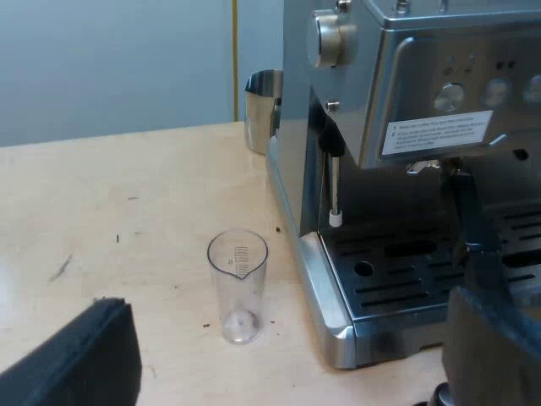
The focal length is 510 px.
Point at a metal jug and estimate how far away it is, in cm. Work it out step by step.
Location: (263, 108)
Opposite edges: (259, 153), (265, 70)
Span in the image = sqrt((265 - 259)^2 + (153 - 70)^2) = 83 px
Actual span ≈ 11.1 cm
Depth = focal length * actual span / span in the image = 510 * 11.1 / 83 = 68.2 cm
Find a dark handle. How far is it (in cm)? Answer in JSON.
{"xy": [472, 224], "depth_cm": 33.9}
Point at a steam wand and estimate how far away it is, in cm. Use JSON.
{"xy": [335, 182], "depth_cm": 47.2}
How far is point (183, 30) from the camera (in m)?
1.042
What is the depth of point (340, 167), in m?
0.466
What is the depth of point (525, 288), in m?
0.483
